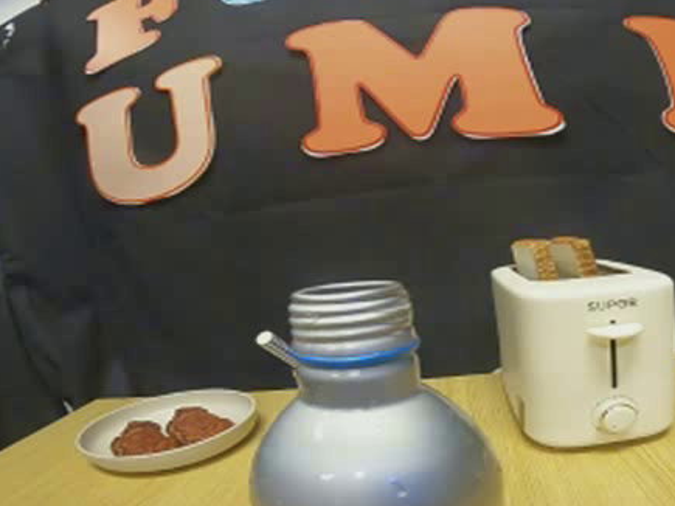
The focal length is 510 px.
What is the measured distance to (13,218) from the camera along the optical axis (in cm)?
92.2

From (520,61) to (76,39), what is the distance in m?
0.832

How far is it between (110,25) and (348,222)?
26.51 inches

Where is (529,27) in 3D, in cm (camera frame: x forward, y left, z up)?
(64.2, -26.5, 39.7)

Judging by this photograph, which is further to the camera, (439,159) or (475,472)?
(439,159)

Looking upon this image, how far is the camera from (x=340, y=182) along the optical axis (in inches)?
29.53

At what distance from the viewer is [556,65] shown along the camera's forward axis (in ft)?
2.090

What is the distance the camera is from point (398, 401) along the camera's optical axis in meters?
0.110

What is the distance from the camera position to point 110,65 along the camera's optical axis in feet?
2.777

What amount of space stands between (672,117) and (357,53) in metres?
0.467

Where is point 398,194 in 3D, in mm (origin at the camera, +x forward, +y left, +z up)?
(729, -85, 98)

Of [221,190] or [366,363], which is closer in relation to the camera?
[366,363]

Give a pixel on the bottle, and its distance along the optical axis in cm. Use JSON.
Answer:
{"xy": [377, 483], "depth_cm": 9.6}

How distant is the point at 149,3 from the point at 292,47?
0.340 m

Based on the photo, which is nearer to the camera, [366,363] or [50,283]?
[366,363]

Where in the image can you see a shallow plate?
(166, 427)

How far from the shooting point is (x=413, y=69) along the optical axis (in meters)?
0.696

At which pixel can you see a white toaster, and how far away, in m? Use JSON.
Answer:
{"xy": [588, 354], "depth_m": 0.321}

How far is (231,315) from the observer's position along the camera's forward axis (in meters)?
0.838

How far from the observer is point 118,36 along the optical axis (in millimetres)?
839
